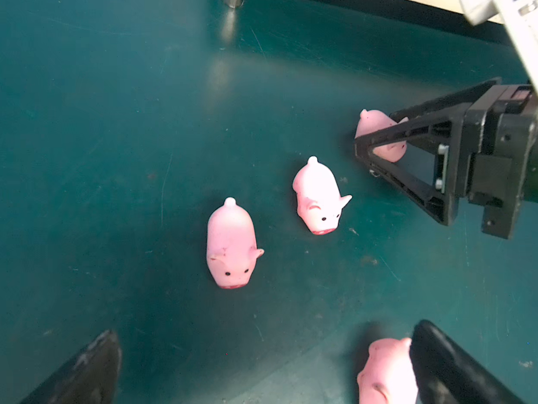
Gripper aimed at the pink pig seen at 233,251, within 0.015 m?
No
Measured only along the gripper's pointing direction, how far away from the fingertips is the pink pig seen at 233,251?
0.07 m
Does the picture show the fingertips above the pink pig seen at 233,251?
No
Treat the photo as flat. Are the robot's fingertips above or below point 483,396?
Above
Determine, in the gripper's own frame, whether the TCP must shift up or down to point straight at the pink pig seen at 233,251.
Down
